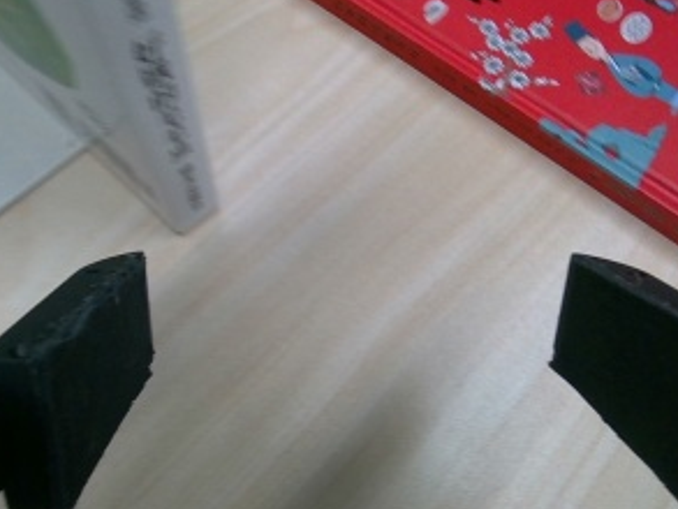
Query: Quick one: depth of point [674, 35]?
Result: The depth is 19.5 centimeters.
Query: Quick one: depth of point [160, 283]?
Result: The depth is 14.6 centimeters.
Query: Quick one: depth of point [436, 149]?
Result: The depth is 17.5 centimeters.
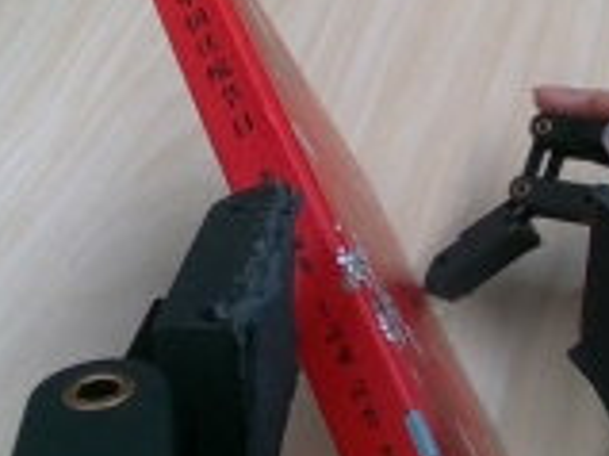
Query: Quick one: depth of point [538, 270]?
Result: The depth is 30.7 centimeters.
Query: Quick one: depth of point [116, 208]?
Result: The depth is 30.8 centimeters.
Query: Quick one: depth of point [388, 189]?
Result: The depth is 32.2 centimeters.
